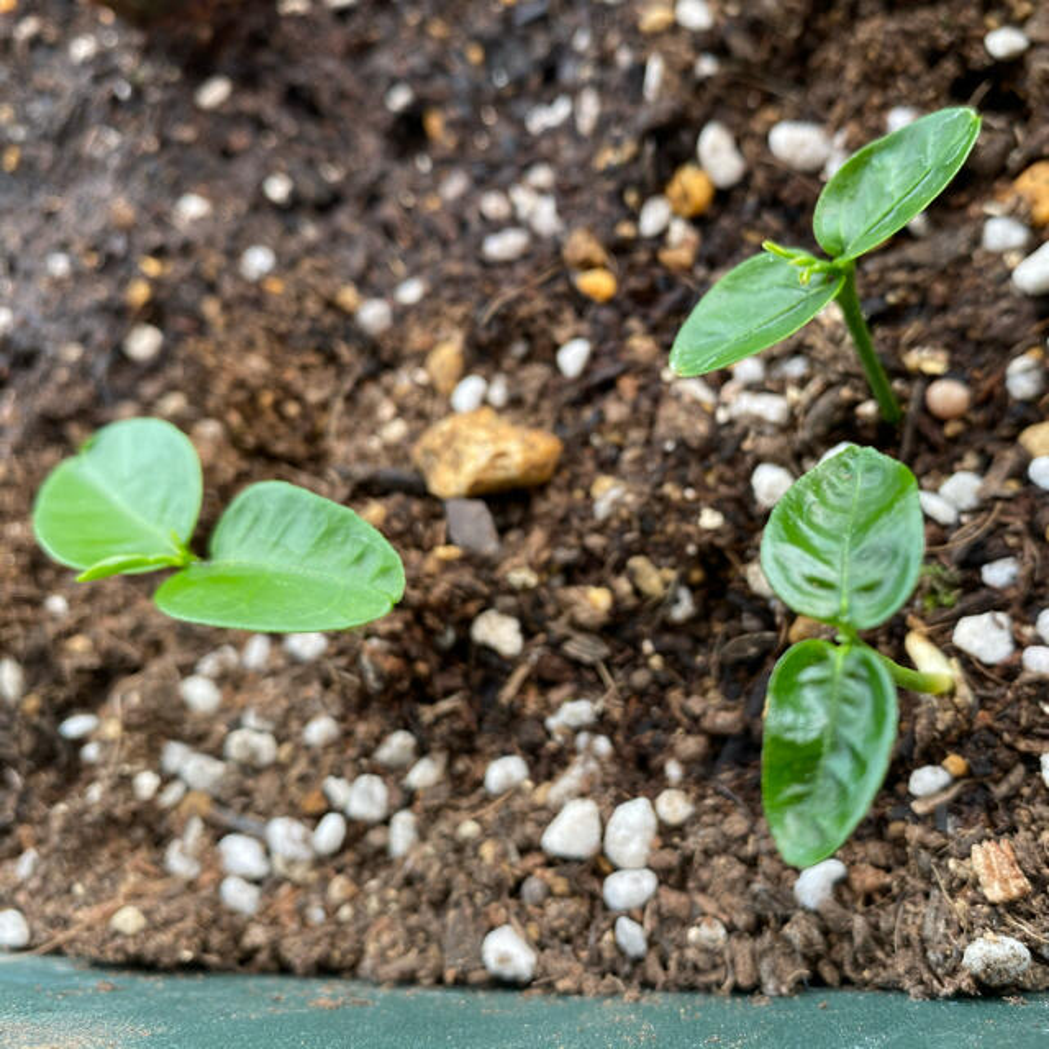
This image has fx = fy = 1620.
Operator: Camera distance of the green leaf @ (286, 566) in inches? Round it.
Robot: 6 inches
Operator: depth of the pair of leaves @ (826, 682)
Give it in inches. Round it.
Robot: 5 inches
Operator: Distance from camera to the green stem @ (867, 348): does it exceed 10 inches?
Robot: nope
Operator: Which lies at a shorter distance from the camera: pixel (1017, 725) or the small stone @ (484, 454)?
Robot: pixel (1017, 725)
